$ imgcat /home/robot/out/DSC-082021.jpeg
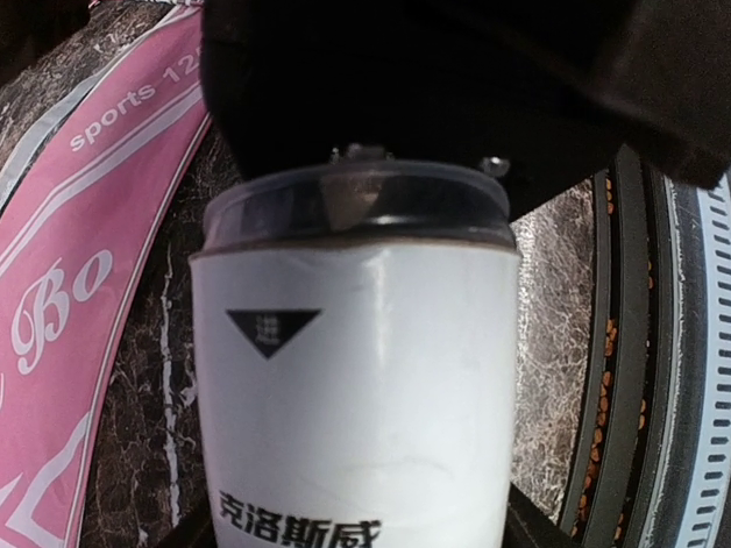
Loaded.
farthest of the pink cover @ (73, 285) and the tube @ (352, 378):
the pink cover
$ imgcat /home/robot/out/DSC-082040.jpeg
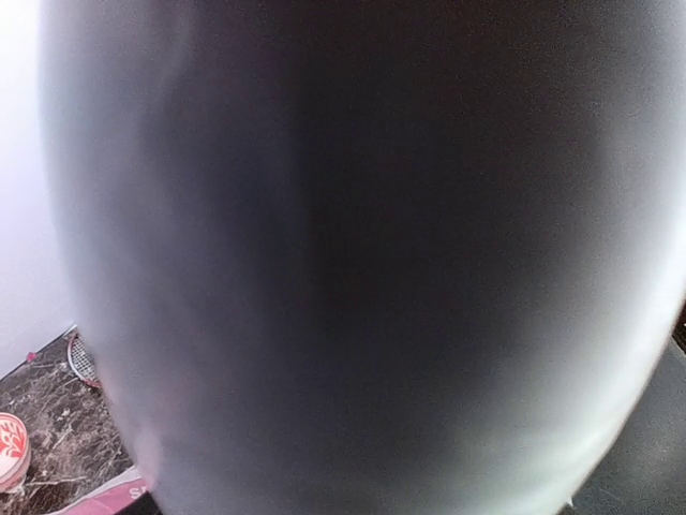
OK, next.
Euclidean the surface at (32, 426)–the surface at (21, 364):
19 cm
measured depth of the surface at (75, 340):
54 cm
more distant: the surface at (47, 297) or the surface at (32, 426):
the surface at (47, 297)
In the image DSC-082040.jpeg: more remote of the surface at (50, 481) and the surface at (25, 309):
the surface at (25, 309)
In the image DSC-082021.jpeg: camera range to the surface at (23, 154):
24 cm
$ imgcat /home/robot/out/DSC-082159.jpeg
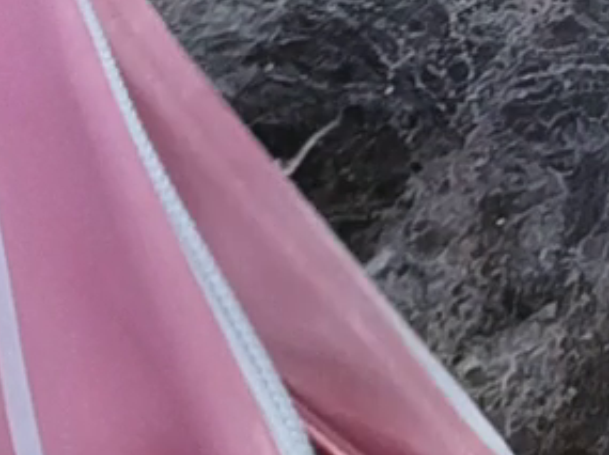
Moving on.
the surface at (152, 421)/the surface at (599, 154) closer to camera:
the surface at (152, 421)
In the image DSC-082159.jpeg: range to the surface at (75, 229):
16 cm
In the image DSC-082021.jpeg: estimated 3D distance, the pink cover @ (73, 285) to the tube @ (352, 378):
23 cm
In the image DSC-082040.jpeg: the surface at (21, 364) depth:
47 cm
